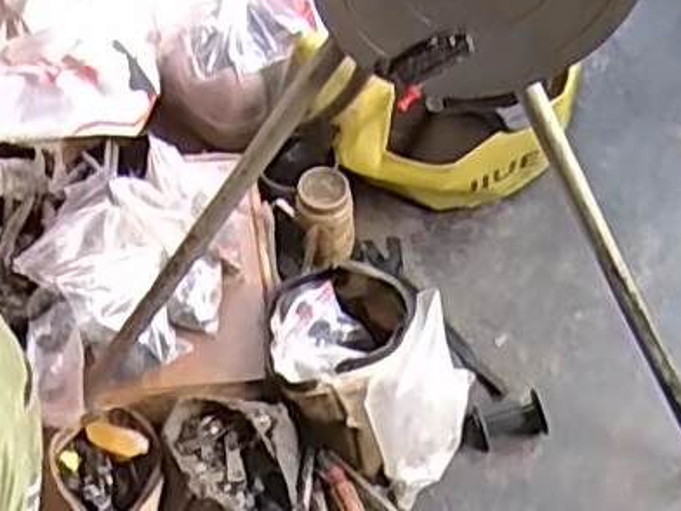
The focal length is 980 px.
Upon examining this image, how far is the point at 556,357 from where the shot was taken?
827 millimetres

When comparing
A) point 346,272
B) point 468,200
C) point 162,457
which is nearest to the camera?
point 162,457

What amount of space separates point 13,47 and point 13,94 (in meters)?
0.038

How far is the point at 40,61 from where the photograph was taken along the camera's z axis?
800 millimetres

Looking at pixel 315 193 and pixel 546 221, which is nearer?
pixel 315 193

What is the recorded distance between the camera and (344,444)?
0.745 meters

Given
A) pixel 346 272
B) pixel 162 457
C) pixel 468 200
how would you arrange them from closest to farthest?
pixel 162 457 → pixel 346 272 → pixel 468 200

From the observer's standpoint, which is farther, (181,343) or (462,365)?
(462,365)

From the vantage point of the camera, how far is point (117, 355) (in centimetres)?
65.7

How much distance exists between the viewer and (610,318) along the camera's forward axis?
2.777 ft

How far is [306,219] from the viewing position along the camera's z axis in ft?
2.661

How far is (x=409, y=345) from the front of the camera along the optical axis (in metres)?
0.709

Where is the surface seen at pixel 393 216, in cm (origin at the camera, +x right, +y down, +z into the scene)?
(4.9, -3.7, 91.0)

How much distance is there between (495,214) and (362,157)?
0.156 m

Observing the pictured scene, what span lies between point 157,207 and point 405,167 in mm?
201

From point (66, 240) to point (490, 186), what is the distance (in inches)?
14.65

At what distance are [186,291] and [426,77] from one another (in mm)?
295

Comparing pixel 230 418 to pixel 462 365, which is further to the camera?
pixel 462 365

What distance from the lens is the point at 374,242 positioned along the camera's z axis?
883mm

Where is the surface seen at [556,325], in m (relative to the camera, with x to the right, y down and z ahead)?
(0.184, 0.059, 0.844)

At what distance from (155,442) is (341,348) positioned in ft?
0.487

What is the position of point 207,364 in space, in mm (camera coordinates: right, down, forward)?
(-99, 80, 725)

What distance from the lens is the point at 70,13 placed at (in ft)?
2.731
